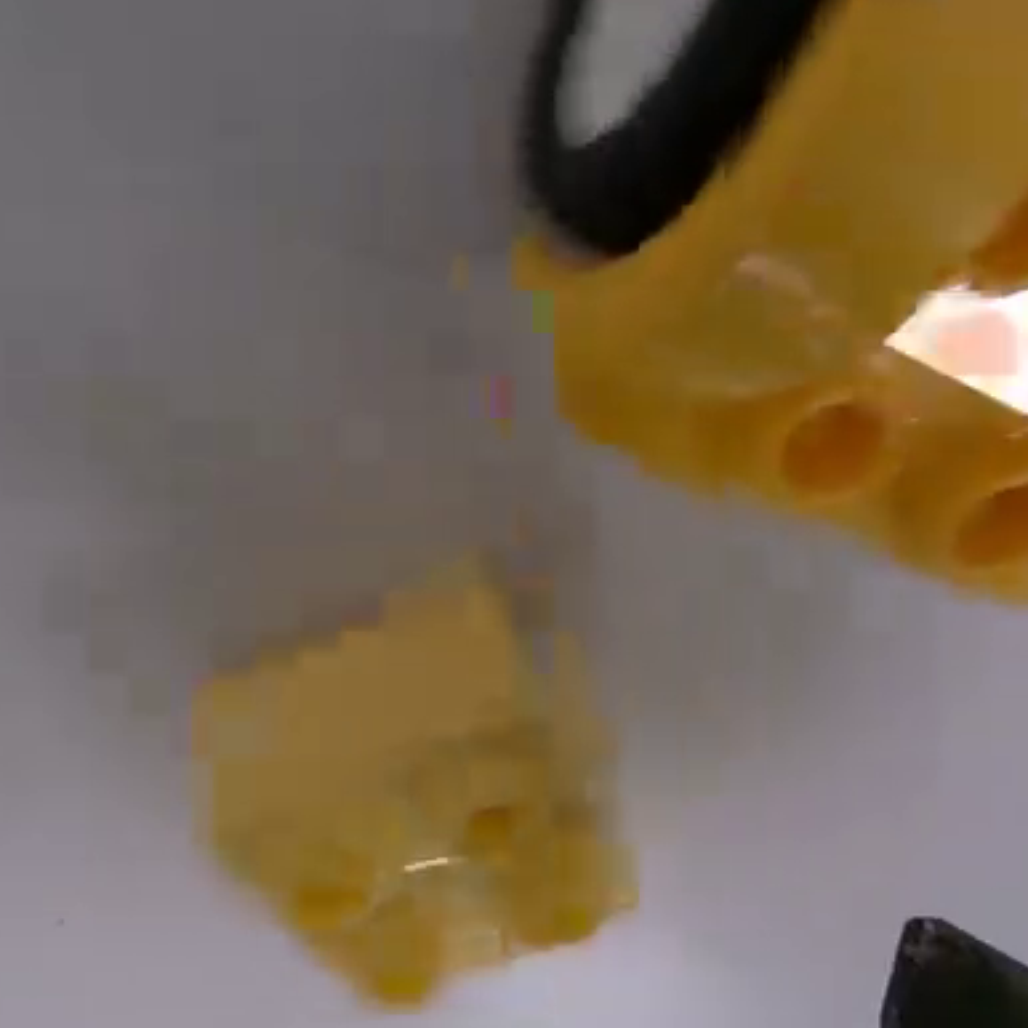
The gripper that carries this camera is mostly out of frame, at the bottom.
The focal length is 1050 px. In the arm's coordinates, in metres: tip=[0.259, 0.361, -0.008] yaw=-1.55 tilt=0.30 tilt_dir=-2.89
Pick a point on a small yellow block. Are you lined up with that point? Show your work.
Small yellow block: at (398, 786)
Going straight down, the gripper lands at: (389, 918)
Offset right in the picture ≈ 0.001 m
Offset up in the picture ≈ 0.013 m
Picture right, in the arm's axes = (cos(yaw), sin(yaw)) = (cos(-1.55), sin(-1.55)) = (0.021, -1.000)
Picture up, in the arm's axes = (-sin(yaw), cos(yaw)) = (1.000, 0.021)
Move = offset right · picture right + offset up · picture up = 0.001 · (0.021, -1.000) + 0.013 · (1.000, 0.021) = (0.013, -0.001) m
New position = tip + move = (0.259, 0.361) + (0.013, -0.001) = (0.272, 0.360) m
Distance to move = √(0.013² + (-0.001)²) = 0.013 m
Lined up (within 0.02 m)? 0.013 < 0.02, so yes
